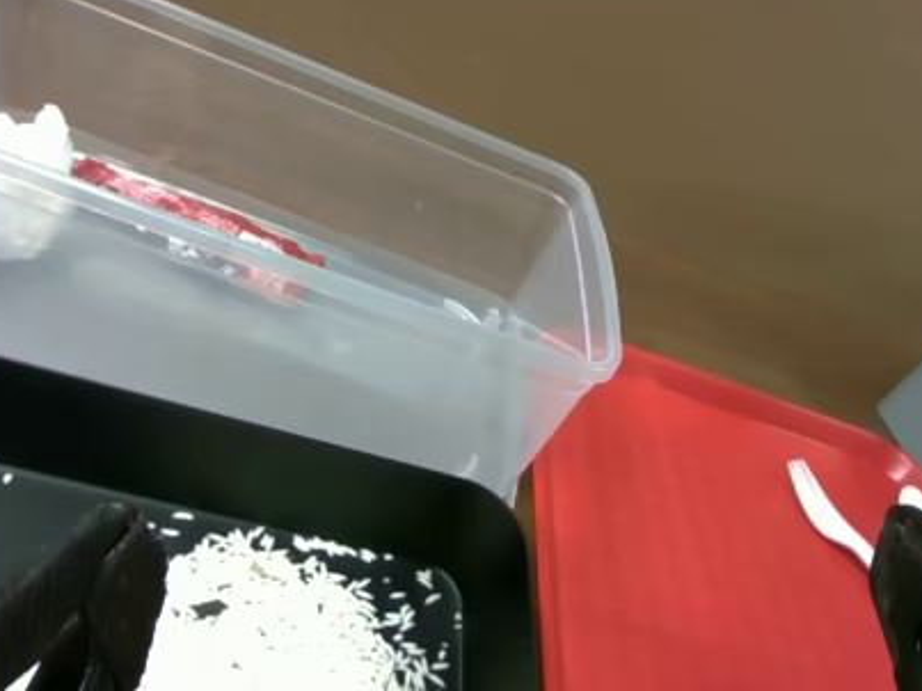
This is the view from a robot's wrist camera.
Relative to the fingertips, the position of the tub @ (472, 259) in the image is higher.
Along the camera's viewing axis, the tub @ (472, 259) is 436 millimetres out.
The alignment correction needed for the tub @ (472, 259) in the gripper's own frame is 27 millimetres to the left and 108 millimetres down.
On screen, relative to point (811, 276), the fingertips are lower.
